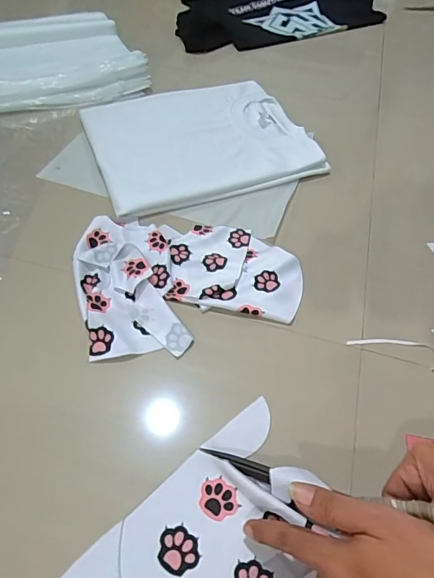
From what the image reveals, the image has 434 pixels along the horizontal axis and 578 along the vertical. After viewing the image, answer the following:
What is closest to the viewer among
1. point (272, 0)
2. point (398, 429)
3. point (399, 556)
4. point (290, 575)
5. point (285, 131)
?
point (399, 556)

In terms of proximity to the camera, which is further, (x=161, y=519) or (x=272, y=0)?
(x=272, y=0)

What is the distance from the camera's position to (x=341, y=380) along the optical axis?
19.97 inches

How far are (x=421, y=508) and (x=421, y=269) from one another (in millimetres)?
369

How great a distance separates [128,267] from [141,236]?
5.1cm

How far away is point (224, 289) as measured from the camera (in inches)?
21.89

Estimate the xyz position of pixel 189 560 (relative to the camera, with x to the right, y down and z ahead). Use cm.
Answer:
(-2.3, 23.4, 39.7)

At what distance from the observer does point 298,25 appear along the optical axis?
108.6cm

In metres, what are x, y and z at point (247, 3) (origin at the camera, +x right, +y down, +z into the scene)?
(0.083, -0.780, 1.096)

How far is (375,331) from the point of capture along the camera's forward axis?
543mm

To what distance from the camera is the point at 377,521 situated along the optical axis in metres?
0.306

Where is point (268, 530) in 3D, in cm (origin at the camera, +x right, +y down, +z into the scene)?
(4.4, 20.0, 37.7)

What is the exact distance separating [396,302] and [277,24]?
0.897 m

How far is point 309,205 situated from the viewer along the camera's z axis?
2.223 ft

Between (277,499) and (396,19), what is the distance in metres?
1.346

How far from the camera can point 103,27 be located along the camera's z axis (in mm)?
909

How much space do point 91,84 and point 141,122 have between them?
7.17 inches

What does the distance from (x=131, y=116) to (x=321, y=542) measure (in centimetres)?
67.5

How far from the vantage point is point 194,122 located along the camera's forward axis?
0.748 m

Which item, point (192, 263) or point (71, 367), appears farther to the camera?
point (192, 263)

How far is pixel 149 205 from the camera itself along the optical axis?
0.647 metres

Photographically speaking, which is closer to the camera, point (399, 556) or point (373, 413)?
point (399, 556)

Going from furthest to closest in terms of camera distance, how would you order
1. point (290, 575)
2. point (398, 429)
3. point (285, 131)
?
point (285, 131), point (398, 429), point (290, 575)
